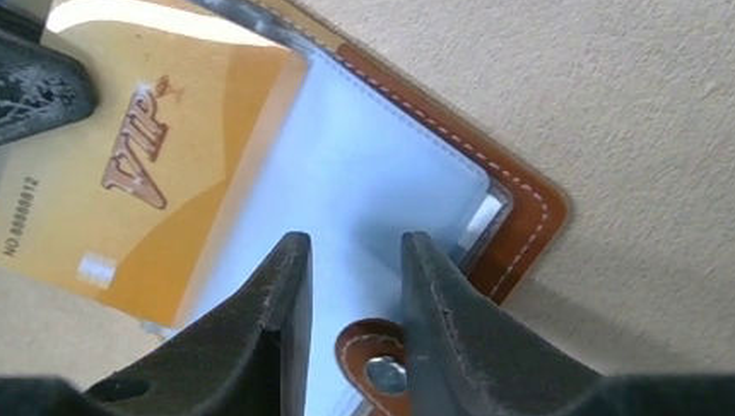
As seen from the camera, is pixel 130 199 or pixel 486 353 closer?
pixel 486 353

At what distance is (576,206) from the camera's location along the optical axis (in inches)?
5.71

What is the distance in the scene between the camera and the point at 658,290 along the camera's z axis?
143 mm

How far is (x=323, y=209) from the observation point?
0.545ft

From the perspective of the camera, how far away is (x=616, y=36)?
0.431 ft

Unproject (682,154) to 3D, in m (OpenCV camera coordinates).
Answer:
(0.057, -0.010, 0.133)

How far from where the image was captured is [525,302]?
157 mm

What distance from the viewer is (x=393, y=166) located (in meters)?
0.155

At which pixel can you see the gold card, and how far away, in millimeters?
[156,177], 173 millimeters

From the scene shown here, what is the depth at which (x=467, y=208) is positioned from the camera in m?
0.151

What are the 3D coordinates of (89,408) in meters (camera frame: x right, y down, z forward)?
(-0.015, 0.011, 0.041)

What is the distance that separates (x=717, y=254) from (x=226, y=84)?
0.340 ft

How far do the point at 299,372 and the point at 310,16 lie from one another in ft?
0.246

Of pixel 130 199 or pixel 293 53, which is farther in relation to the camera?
pixel 130 199

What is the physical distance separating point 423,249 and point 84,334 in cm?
14.1

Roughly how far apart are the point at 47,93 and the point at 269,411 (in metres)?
0.101

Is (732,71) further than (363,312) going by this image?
No

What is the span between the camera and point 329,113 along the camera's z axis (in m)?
0.158
